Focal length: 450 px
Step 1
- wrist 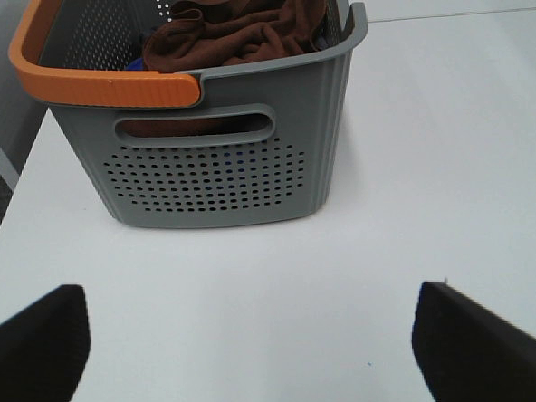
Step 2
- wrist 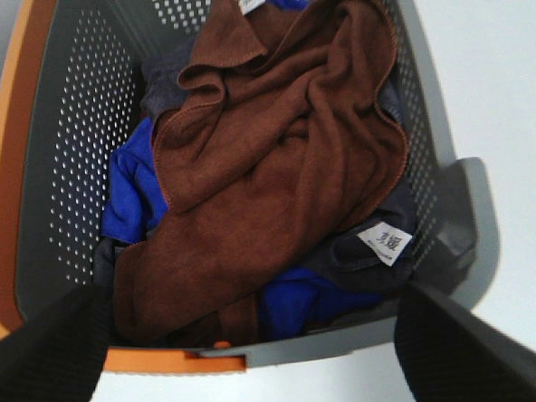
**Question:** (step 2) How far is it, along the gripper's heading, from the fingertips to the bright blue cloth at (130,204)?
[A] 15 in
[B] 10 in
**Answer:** [B]

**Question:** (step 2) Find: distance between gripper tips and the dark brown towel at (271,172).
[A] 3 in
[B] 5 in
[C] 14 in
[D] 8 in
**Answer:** [D]

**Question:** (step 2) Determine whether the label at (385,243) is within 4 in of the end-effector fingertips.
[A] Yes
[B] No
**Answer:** [B]

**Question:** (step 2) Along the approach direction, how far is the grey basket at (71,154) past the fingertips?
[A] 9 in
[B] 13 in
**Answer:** [A]

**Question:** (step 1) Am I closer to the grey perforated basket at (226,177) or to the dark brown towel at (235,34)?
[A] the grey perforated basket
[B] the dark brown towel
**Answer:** [A]

